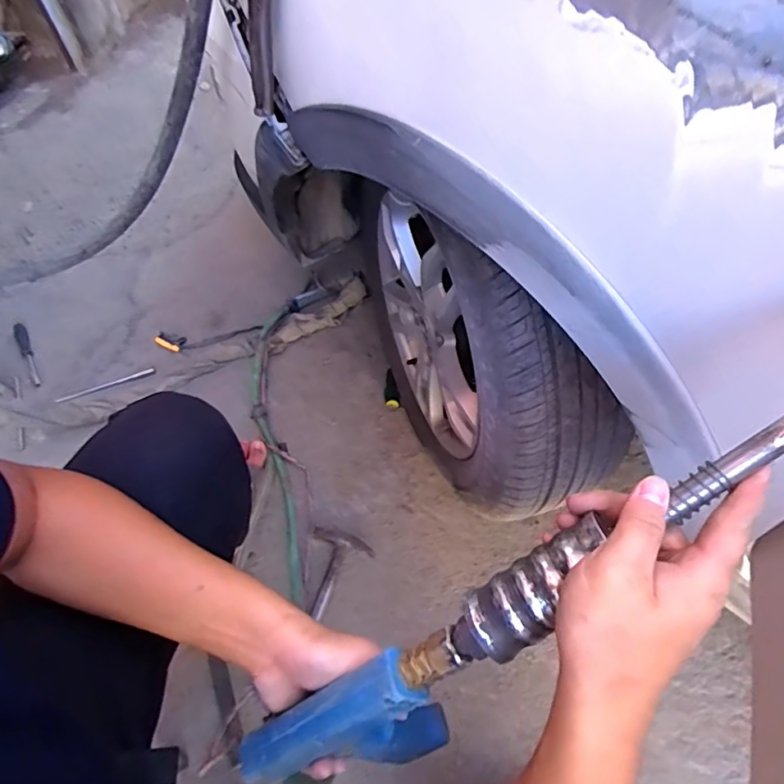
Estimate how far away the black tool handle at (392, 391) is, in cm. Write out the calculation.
Opposite edges: (389, 368), (393, 410)
True size across the line of sight ≈ 8.4 cm
Size in the image = √((393 − 389)² + (410 − 368)²) = 42 px
Focal length ≈ 550 px
Depth = focal length × true size ÷ size in the image = 550 × 8.4 ÷ 42 = 110.0 cm
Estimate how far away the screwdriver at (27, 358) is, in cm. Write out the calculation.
Opposite edges: (16, 322), (38, 387)
True size across the line of sight ≈ 14.7 cm
Size in the image = √((38 − 16)² + (387 − 322)²) = 69 px
Depth = focal length × true size ÷ size in the image = 550 × 14.7 ÷ 69 = 117.2 cm
